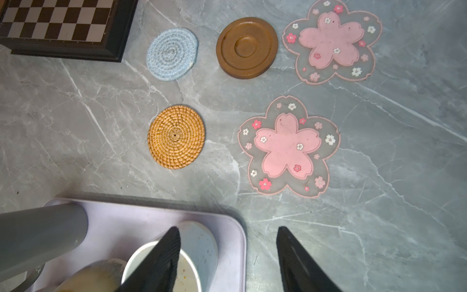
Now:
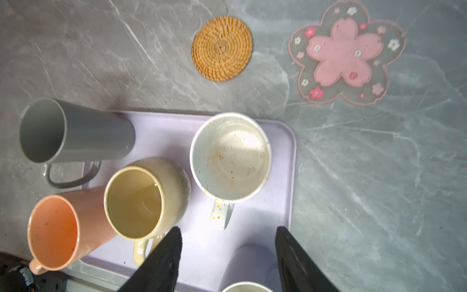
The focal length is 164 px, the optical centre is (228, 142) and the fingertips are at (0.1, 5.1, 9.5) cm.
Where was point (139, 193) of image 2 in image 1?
out of view
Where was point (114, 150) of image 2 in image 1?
[63, 245]
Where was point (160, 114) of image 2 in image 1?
[114, 204]
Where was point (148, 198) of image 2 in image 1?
out of view
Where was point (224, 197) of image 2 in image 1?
out of view
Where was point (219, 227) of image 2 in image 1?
out of view
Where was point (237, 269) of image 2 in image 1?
out of view
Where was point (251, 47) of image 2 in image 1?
[203, 136]
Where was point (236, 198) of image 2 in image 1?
out of view
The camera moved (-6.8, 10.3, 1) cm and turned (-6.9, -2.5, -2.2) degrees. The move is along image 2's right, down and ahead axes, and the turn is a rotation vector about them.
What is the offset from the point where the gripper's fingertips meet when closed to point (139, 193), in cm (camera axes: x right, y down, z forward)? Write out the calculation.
In image 1: out of view, so can't triangulate
Depth by eye: about 24.5 cm
Right of the camera: about -13.3 cm
Down from the camera: about 7.0 cm
From the fingertips = (right, down, depth) - fingertips = (-13.3, 7.0, 24.5) - (0.1, 5.1, 9.5) = (-13.4, 1.9, 15.0) cm
Would closing now pinch that exact spot? no
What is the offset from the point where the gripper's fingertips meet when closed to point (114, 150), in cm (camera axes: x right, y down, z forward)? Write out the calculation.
In image 1: (63, 245)
Lens distortion: small
With the camera's turn undone = (63, 245) rotated by (6.9, 2.5, 2.2) degrees = (83, 210)
Disparity in y = 210 - 150 = 60 px
Pixels from centre = 210 - 142 = 68 px
Depth = (focal length * move down - pixels from centre * move ahead) / disparity = (164 * 10.3 - 68 * 1) / 60 = (1689.2 - 68) / 60 = 1621.2 / 60 = 27.0 cm
Right of the camera: about -18.8 cm
Down from the camera: about 1.1 cm
From the fingertips = (right, down, depth) - fingertips = (-18.8, 1.1, 27.0) - (0.1, 5.1, 9.5) = (-18.9, -4.0, 17.5) cm
Would closing now pinch that exact spot? no
